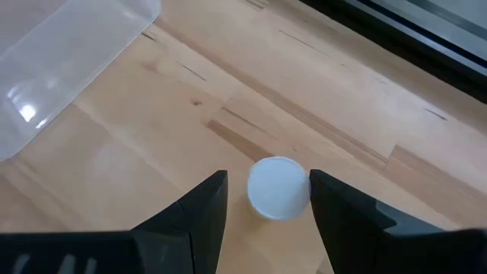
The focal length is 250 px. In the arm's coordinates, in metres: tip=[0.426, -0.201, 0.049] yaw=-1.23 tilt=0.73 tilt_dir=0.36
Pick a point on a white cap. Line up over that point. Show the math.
White cap: pixel (278, 189)
Going straight down, the gripper lands at: (273, 178)
Offset right in the picture ≈ 0.000 m
Offset up in the picture ≈ -0.005 m
Picture right, in the arm's axes = (cos(yaw), sin(yaw)) = (cos(-1.23), sin(-1.23)) = (0.334, -0.942)
Picture up, in the arm's axes = (-sin(yaw), cos(yaw)) = (0.942, 0.334)
Move = offset right × picture right + offset up × picture up = 0.000 × (0.334, -0.942) + (-0.005) × (0.942, 0.334) = (-0.005, -0.002) m
Goal = tip + move = (0.426, -0.201) + (-0.005, -0.002) = (0.421, -0.203) m
Length of the move = √((-0.005)² + (-0.002)²) = 0.005 m
Lined up before moving (within 0.02 m)? 0.005 < 0.02, so yes
